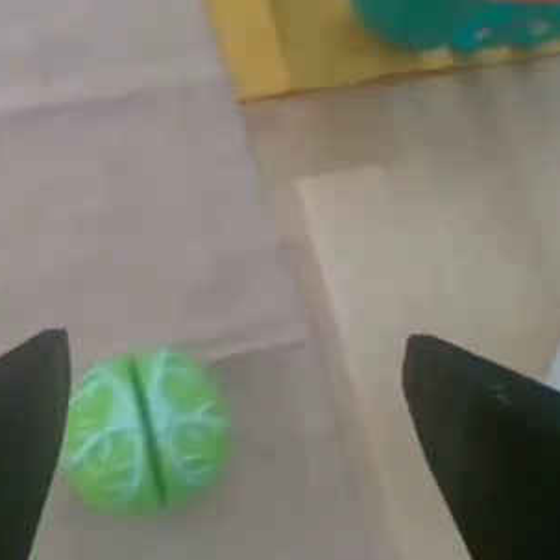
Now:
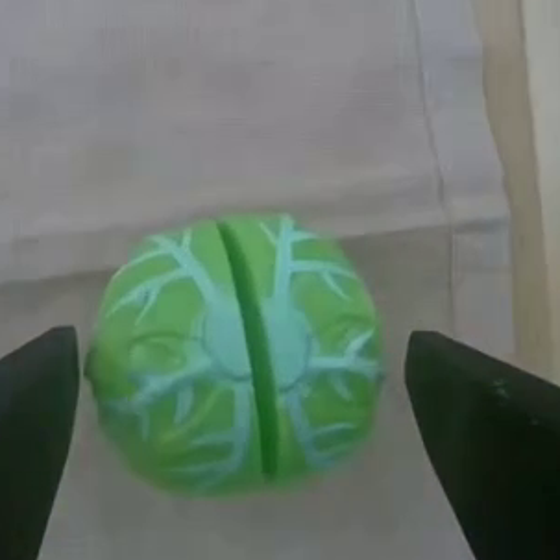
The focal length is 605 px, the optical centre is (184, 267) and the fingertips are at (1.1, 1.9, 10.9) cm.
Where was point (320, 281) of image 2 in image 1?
[179, 376]
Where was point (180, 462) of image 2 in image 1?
[106, 483]
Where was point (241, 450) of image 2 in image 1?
[139, 472]
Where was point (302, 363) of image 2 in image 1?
[169, 420]
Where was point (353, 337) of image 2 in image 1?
[200, 404]
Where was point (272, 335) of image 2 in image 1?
[152, 407]
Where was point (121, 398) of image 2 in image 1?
[73, 451]
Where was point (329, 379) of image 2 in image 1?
[187, 428]
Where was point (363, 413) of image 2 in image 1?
[212, 448]
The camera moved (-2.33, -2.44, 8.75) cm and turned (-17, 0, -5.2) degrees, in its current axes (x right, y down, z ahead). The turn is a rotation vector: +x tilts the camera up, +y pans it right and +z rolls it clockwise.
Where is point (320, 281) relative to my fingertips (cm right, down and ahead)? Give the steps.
In image 1: (179, 376)
Lens distortion: small
With the camera's turn undone = (179, 376) rotated by (17, 0, 5.2) degrees = (177, 194)
Shift in x = 177 - 320 = -143 px
Pixels from centre = 177 - 184 = -7 px
Depth = (focal length * move right - pixels from centre * move ahead) / shift = (605 * (-2.33) - (-7) * 8.75) / (-143) = (-1409.65 - (-61.25)) / (-143) = -1348.4 / (-143) = 9.4 cm
Right of the camera = (x - centre x) * depth / focal length = (320 - 184) * 9.4 / 605 = 2.1 cm
Down from the camera = (y - centre y) * depth / focal length = (281 - 267) * 9.4 / 605 = 0.2 cm
Offset = (right, down, depth) - fingertips = (2.1, 0.2, 9.4) - (1.1, 1.9, 10.9) = (1.0, -1.7, -1.5) cm
Between the fingers? no
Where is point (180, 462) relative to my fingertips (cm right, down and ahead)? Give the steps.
In image 1: (106, 483)
Lens distortion: small
With the camera's turn undone = (106, 483) rotated by (17, 0, 5.2) degrees = (100, 288)
Shift in y = 288 - 462 = -174 px
Pixels from centre = 288 - 267 = 21 px
Depth = (focal length * move down - pixels from centre * move ahead) / shift = (605 * (-2.44) - 21 * 8.75) / (-174) = (-1476.2 - 183.75) / (-174) = -1659.95 / (-174) = 9.5 cm
Right of the camera = (x - centre x) * depth / focal length = (180 - 184) * 9.5 / 605 = -0.1 cm
Down from the camera = (y - centre y) * depth / focal length = (462 - 267) * 9.5 / 605 = 3.1 cm
Offset = (right, down, depth) - fingertips = (-0.1, 3.1, 9.5) - (1.1, 1.9, 10.9) = (-1.2, 1.2, -1.4) cm
Between the fingers? yes
